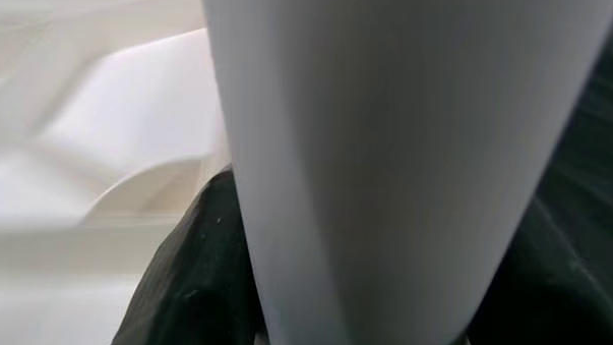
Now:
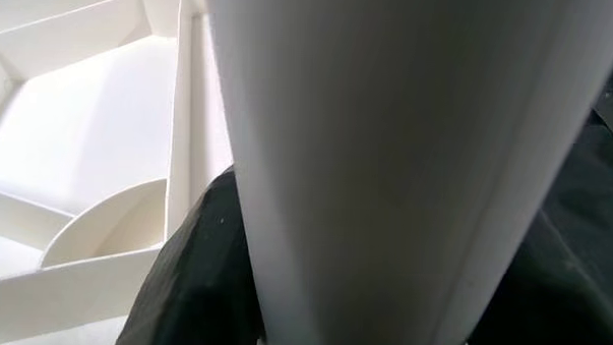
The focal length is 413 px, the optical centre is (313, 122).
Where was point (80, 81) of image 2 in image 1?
[153, 59]
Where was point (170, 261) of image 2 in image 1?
on the gripper
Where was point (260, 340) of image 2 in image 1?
on the gripper
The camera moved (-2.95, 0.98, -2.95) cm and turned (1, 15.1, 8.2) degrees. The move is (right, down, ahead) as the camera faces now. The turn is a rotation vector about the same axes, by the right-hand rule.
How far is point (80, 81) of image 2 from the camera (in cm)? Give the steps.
Same point in image 1: (153, 59)
Lens distortion: small
Without the rotation = (153, 59) rotated by (-1, -15.1, -8.2) degrees = (2, 93)
Parallax in x = 2 − 80 = -78 px
Pixels from centre = 2 − 313 = -311 px
Depth = (focal length × move right − pixels from centre × move ahead) / parallax = (413 × (-2.95) − (-311) × (-2.95)) / (-78) = (-1218.35 − 917.45) / (-78) = -2135.8 / (-78) = 27.4 cm
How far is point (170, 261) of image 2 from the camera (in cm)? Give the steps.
Same point in image 1: it moves with the camera, so can't triangulate
Estimated depth ≈ 6.0 cm
